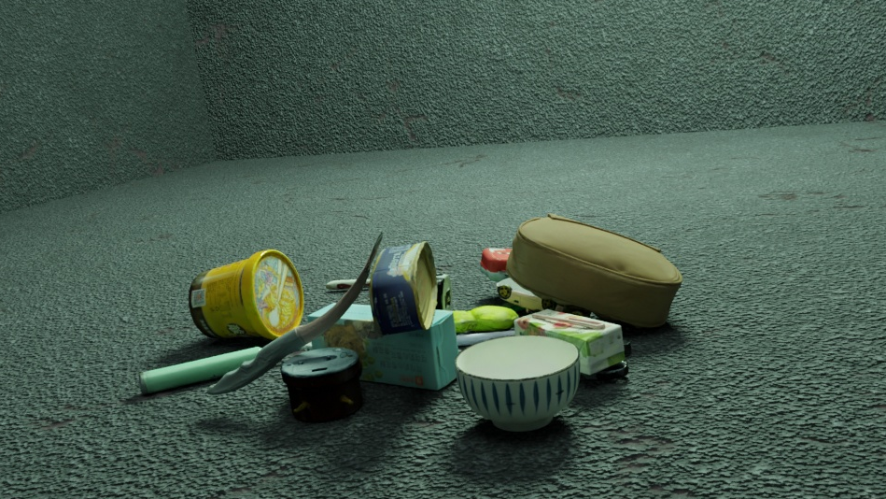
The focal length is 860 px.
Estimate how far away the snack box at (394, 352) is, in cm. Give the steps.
Opposite edges: (312, 341), (459, 352)
Actual span across the view ~ 16.4 cm
Apparent span = sqrt((459 - 312)**2 + (352 - 341)**2) = 147 px
Depth = focal length * actual span / apparent span = 860 * 16.4 / 147 = 95.9 cm
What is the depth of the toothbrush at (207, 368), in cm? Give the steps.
Opposite edges: (139, 379), (259, 352)
Actual span across the view ~ 14.9 cm
Apparent span = sqrt((259 - 139)**2 + (379 - 352)**2) = 123 px
Depth = focal length * actual span / apparent span = 860 * 14.9 / 123 = 104.2 cm
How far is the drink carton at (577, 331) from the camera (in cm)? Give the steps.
Opposite edges: (515, 331), (625, 354)
Actual span across the view ~ 11.9 cm
Apparent span = sqrt((625 - 515)**2 + (354 - 331)**2) = 112 px
Depth = focal length * actual span / apparent span = 860 * 11.9 / 112 = 91.4 cm
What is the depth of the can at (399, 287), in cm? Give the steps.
Opposite edges: (403, 245), (403, 332)
Actual span across the view ~ 9.0 cm
Apparent span = 332 - 245 = 87 px
Depth = focal length * actual span / apparent span = 860 * 9.0 / 87 = 89.0 cm
